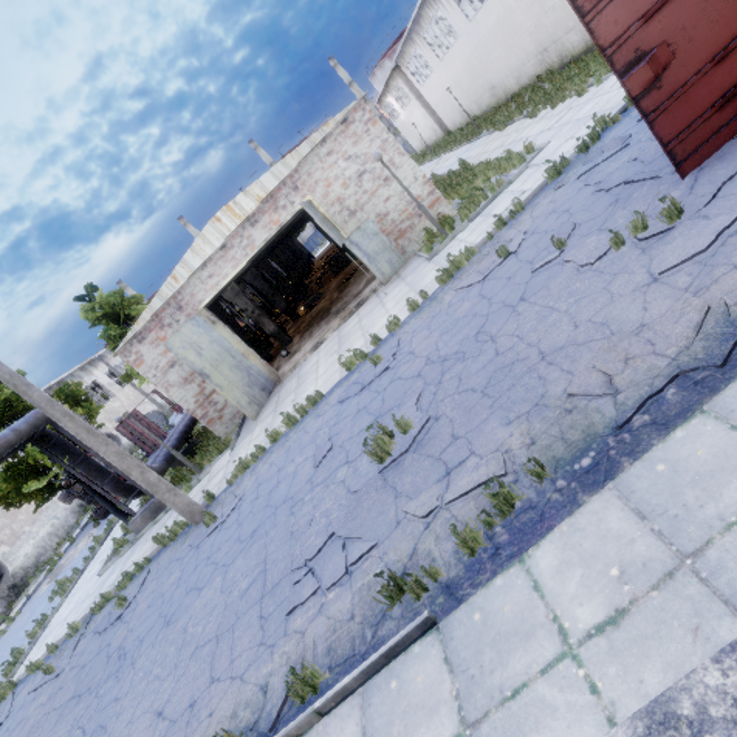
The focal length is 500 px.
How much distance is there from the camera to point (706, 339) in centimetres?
451

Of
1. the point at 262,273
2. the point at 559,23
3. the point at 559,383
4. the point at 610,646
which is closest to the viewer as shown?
the point at 610,646

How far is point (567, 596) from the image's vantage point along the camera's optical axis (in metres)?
3.76

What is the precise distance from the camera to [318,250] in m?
79.5

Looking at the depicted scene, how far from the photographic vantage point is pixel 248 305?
2390 cm

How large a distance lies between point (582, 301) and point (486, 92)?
3223cm

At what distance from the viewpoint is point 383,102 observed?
58832mm

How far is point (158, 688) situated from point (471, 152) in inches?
1072

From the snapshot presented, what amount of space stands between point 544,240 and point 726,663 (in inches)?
318

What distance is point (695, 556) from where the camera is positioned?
3.26 meters

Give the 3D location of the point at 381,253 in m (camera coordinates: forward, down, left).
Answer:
(17.04, -3.98, -0.48)

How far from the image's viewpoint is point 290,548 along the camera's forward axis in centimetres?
806

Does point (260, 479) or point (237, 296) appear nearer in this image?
point (260, 479)

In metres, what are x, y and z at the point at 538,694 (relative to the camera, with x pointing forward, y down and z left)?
(3.41, 2.27, -1.18)

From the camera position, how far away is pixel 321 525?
7691mm

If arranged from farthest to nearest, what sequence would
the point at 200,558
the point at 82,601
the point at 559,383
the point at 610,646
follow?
1. the point at 82,601
2. the point at 200,558
3. the point at 559,383
4. the point at 610,646

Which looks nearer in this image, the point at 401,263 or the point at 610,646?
the point at 610,646

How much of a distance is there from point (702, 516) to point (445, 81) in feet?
137

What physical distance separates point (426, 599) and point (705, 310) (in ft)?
13.0

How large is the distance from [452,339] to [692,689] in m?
7.01

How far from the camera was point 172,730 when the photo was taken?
22.1 feet

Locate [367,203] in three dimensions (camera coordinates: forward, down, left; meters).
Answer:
(17.65, -5.88, 0.00)

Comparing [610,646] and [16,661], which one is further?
[16,661]
